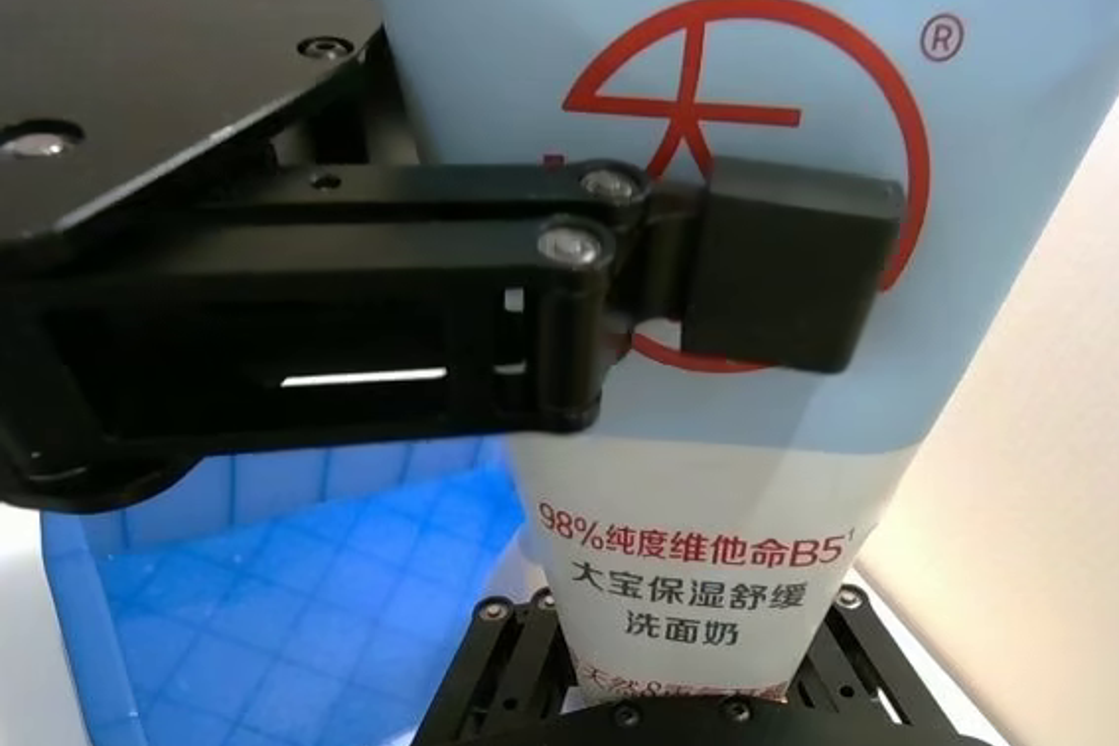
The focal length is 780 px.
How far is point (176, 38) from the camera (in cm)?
7.7
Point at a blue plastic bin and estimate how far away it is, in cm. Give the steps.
Pixel: (265, 618)
Opposite edges: (83, 710), (488, 572)
Size in pixels = sqrt((488 - 83)^2 + (710 - 572)^2) = 428 px
Actual size ≈ 19.6 cm
Depth = focal length * actual size / size in pixels = 780 * 19.6 / 428 = 35.7 cm
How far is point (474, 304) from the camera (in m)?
0.07
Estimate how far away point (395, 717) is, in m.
0.36
